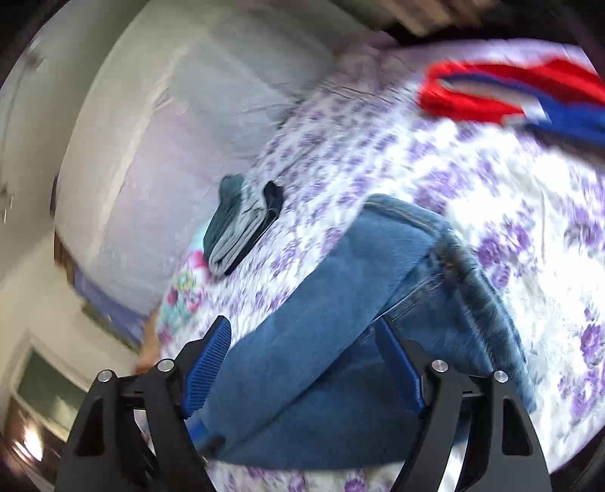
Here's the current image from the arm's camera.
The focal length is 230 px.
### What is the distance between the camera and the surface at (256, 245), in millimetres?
About 554 mm.

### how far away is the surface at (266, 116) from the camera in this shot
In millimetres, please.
About 703 mm.

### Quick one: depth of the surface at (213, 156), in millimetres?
About 808 mm.

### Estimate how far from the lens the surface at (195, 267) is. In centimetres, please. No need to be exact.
About 73 cm.

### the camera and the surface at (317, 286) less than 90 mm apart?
No.

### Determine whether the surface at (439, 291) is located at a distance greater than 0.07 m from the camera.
Yes.

